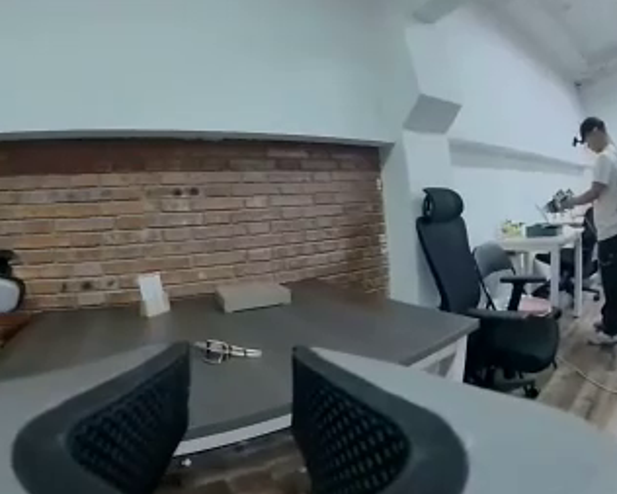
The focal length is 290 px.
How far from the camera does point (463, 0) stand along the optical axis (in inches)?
48.31

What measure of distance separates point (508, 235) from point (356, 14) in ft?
6.465

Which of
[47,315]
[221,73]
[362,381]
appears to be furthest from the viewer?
[221,73]

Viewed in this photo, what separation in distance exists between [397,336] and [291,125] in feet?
3.042

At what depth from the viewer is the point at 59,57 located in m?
0.690

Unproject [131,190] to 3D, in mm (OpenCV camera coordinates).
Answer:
(-681, -212, 994)

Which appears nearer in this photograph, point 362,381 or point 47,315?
point 362,381

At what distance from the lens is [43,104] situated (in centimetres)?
68.6

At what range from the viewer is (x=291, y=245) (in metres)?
1.380

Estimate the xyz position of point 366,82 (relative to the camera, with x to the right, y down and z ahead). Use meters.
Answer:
(0.336, -0.855, 1.448)

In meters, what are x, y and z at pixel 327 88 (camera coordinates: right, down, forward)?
(0.113, -0.751, 1.312)

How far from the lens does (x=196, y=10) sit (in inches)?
37.59

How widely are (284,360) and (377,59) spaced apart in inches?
64.13

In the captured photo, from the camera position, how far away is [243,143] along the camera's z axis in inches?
48.54

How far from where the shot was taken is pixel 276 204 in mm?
1330

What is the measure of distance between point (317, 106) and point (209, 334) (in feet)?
3.535

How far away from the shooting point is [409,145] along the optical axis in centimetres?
152.7

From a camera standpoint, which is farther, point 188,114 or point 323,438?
point 188,114

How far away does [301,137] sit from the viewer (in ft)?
4.179

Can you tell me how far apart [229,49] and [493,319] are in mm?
1586

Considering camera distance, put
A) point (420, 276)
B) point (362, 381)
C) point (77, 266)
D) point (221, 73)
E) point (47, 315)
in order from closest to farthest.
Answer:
point (362, 381) → point (47, 315) → point (77, 266) → point (221, 73) → point (420, 276)

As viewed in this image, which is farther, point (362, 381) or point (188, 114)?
point (188, 114)

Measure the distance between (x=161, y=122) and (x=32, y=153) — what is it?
1.768 ft
